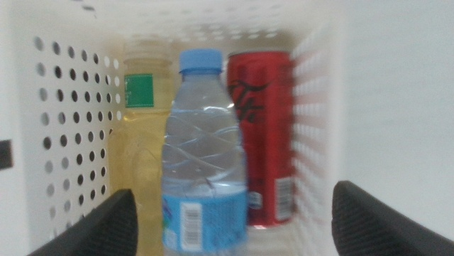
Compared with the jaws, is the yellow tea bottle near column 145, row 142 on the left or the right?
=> Left.
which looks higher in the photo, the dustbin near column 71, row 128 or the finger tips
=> The dustbin near column 71, row 128.
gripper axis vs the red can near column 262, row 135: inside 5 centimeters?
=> Yes.
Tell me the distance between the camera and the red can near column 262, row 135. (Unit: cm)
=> 25.3 centimeters.
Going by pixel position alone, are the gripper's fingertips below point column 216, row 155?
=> Yes.
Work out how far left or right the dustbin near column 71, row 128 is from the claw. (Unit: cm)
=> 11.7 centimeters to the left.
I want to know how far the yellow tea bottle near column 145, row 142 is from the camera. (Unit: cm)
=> 27.5 centimeters.
